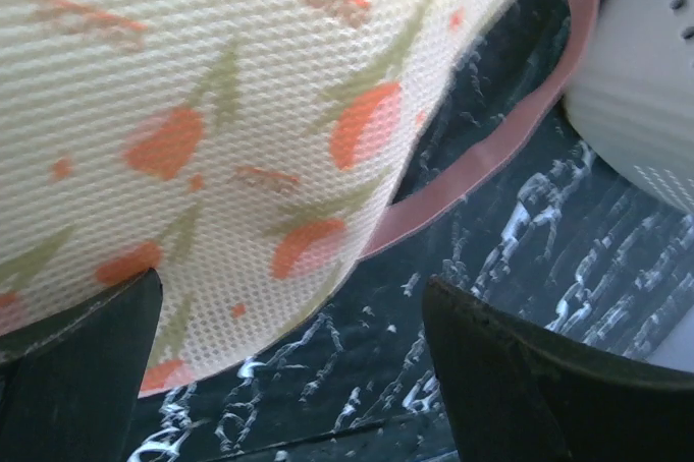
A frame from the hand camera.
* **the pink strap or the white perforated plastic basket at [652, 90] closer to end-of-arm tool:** The pink strap.
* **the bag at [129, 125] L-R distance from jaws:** Left 0.039 meters.
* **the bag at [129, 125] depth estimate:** 0.110 meters.
